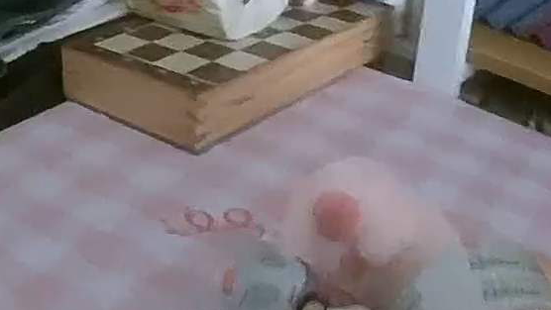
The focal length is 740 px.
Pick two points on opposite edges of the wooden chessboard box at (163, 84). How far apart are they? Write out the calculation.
Actual size ≈ 24.1 cm
Edge pixels: (65, 90), (344, 74)
Apparent size = √((344 − 65)² + (90 − 74)²) = 279 px
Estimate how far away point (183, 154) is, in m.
0.526
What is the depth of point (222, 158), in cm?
52.3
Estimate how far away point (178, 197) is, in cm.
48.1
